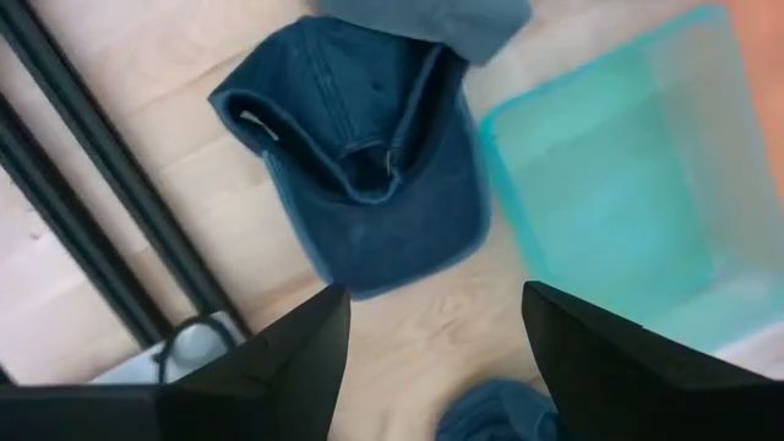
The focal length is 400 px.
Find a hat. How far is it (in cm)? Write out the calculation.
Location: (341, 102)
Edge pixels: (282, 199), (460, 88)
Size in the image = √((460 − 282)² + (199 − 88)²) = 210 px
Real size ≈ 14.7 cm
Depth = focal length × real size / size in the image = 400 × 14.7 / 210 = 28.0 cm
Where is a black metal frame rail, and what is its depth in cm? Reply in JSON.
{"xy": [22, 30], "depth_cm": 28.0}
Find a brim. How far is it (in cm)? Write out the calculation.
Location: (380, 245)
Edge pixels: (296, 231), (486, 177)
Size in the image = √((486 − 296)² + (231 − 177)²) = 198 px
Real size ≈ 14.7 cm
Depth = focal length × real size / size in the image = 400 × 14.7 / 198 = 29.7 cm
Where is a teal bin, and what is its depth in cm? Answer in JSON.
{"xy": [625, 148], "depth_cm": 34.7}
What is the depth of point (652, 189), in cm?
35.6
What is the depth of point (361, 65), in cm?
28.4
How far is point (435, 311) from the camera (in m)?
0.367
